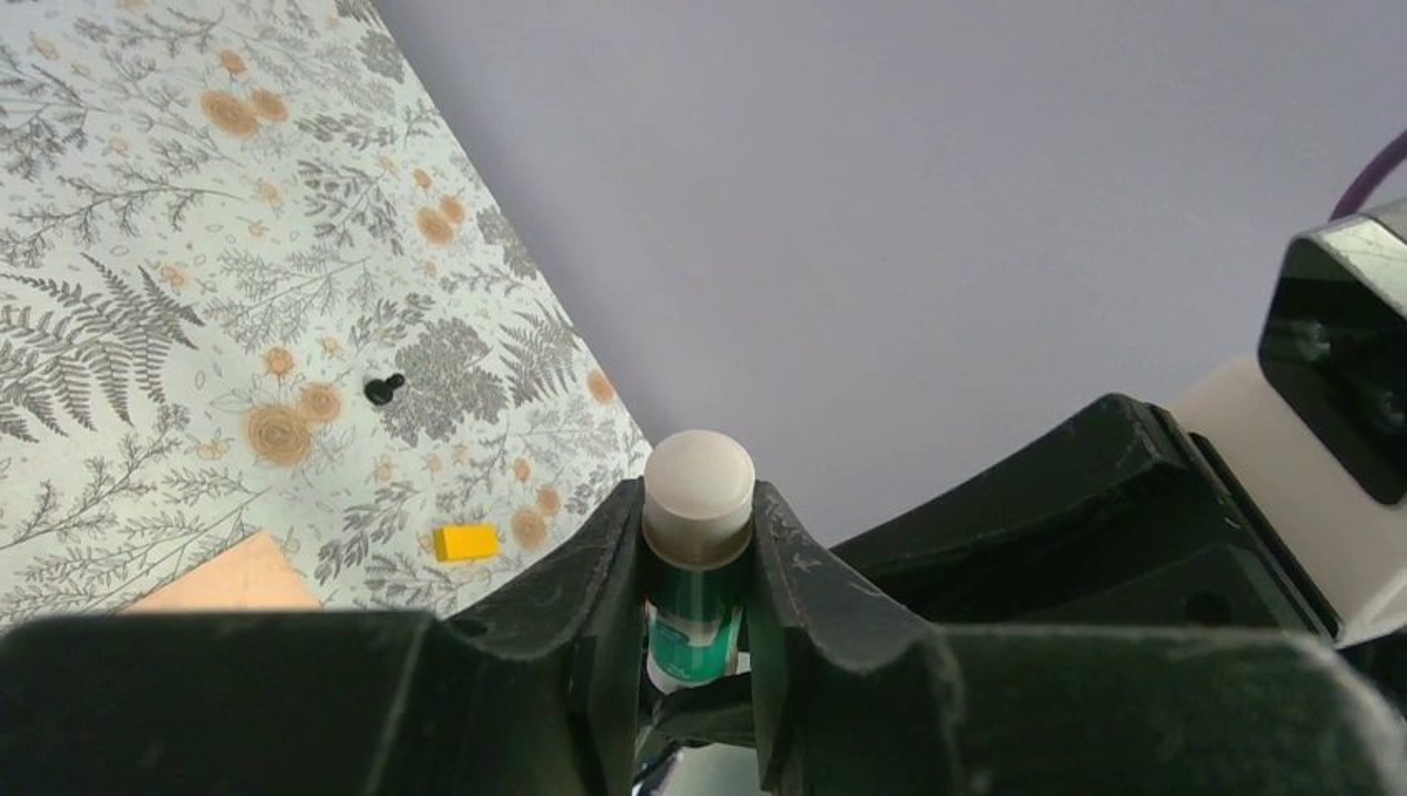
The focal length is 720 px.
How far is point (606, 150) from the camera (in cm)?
75.7
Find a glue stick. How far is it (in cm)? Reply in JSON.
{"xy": [701, 473], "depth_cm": 11.3}
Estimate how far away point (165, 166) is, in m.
0.486
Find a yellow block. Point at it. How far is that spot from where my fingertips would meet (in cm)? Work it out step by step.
Where the fingertips would meet: pixel (696, 495), depth ~ 14.9 cm
Yellow block: pixel (467, 543), depth ~ 55.7 cm
Forward = object depth - fingertip depth = 55.7 - 14.9 = 40.8 cm
Right of the fingertips ~ -18.6 cm
Down from the fingertips ~ 8.9 cm
Total distance = sqrt(forward**2 + right**2 + down**2) = sqrt(40.8**2 + (-18.6)**2 + 8.9**2) = 45.7 cm
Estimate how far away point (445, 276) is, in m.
0.670
